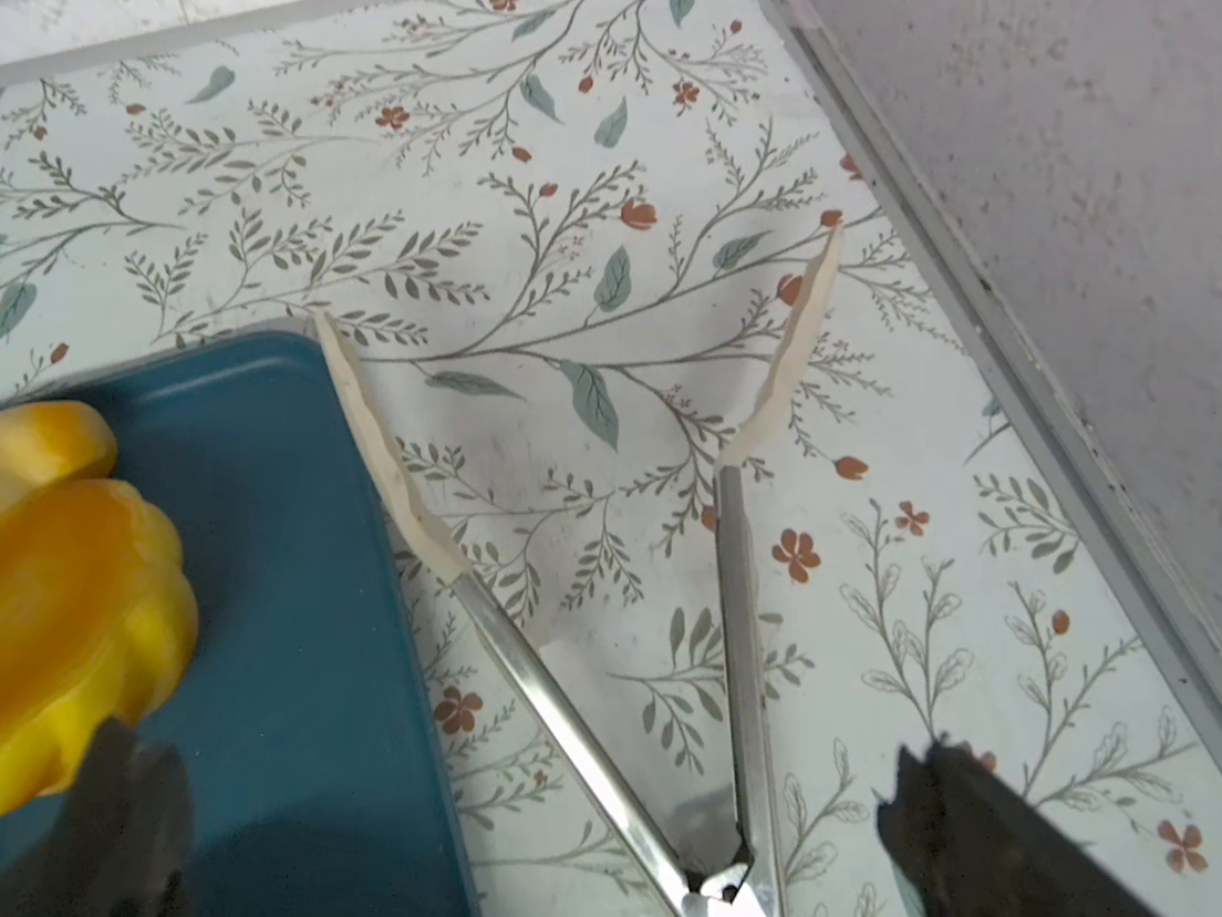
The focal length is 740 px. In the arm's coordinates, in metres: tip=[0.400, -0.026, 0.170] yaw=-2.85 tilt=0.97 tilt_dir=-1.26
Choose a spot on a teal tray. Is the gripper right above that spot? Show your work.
Teal tray: pixel (297, 723)
Going straight down, the gripper lands at: (569, 801)
Gap right in the picture ≈ -0.087 m
Gap up in the picture ≈ 0.021 m
Picture right, in the arm's axes = (cos(yaw), sin(yaw)) = (cos(-2.85), sin(-2.85)) = (-0.958, -0.287)
Picture up, in the arm's axes = (-sin(yaw), cos(yaw)) = (0.287, -0.958)
Move = gap right × picture right + gap up × picture up = -0.087 × (-0.958, -0.287) + 0.021 × (0.287, -0.958) = (0.089, 0.005) m
New position = tip + move = (0.400, -0.026) + (0.089, 0.005) = (0.489, -0.021) m
Distance to move = √(0.089² + 0.005²) = 0.089 m
Lined up (within 0.02 m)? 0.089 ≥ 0.02, so no
